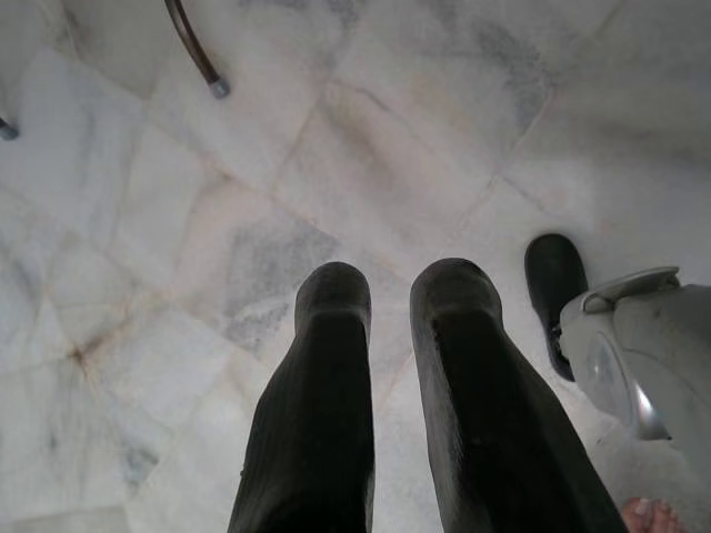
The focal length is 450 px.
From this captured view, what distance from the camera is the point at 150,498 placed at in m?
0.750

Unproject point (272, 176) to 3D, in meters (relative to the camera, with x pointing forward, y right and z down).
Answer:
(0.624, -0.118, -0.123)

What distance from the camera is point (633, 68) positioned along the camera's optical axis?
503 millimetres

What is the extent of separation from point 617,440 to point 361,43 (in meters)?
0.579

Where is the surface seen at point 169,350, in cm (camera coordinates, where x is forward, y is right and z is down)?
(70.1, -29.3, 13.2)

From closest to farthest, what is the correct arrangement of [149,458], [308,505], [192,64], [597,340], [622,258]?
[308,505]
[597,340]
[622,258]
[192,64]
[149,458]

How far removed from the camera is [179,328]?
0.692 metres

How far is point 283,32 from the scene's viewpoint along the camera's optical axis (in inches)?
23.34

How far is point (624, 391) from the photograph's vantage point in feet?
0.798

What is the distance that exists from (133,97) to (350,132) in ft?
1.088

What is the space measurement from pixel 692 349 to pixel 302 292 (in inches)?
7.35

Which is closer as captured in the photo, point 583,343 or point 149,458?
point 583,343

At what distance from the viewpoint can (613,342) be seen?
0.841 feet

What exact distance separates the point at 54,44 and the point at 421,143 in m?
0.581

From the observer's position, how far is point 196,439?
0.705 m

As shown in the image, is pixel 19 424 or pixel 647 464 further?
pixel 19 424

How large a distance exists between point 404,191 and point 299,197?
0.474 feet

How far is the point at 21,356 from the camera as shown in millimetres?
802

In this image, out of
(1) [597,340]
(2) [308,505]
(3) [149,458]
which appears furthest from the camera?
(3) [149,458]

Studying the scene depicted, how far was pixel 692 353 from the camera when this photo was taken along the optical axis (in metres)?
0.197

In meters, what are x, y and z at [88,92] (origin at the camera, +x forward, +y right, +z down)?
(0.681, -0.408, -0.261)

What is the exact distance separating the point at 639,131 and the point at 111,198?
2.379 ft

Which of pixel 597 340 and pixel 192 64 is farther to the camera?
pixel 192 64
